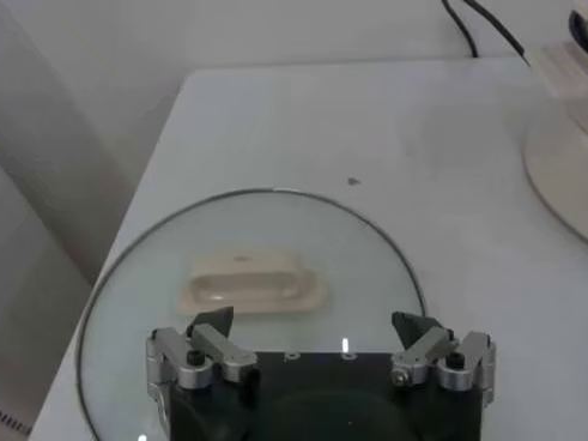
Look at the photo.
Prompt: Depth reading at the point at (582, 307)?
(A) 12.7 in
(B) 6.1 in
Response: (A)

Prompt: Depth reading at the point at (447, 285)?
(A) 24.1 in
(B) 13.6 in
Response: (B)

Prompt: For this image, determine the depth of the point at (91, 386).
(A) 20.1 in
(B) 3.6 in
(C) 11.3 in
(D) 6.3 in
Response: (C)

Prompt: From the camera, how far is the point at (503, 282)?
(A) 3.2 in
(B) 6.5 in
(C) 1.5 in
(D) 13.5 in
Response: (D)

Prompt: The point at (185, 157) is how far from the point at (533, 301)?
(A) 15.6 in
(B) 8.9 in
Response: (A)

Prompt: Tell me how far into the scene the point at (282, 90) sits, measured from the camera.
(A) 22.9 in
(B) 37.7 in
(C) 62.0 in
(D) 102.2 in
Response: (A)

Prompt: Quick one: depth of the point at (185, 157)?
(A) 19.1 in
(B) 5.6 in
(C) 3.1 in
(D) 10.4 in
Response: (A)

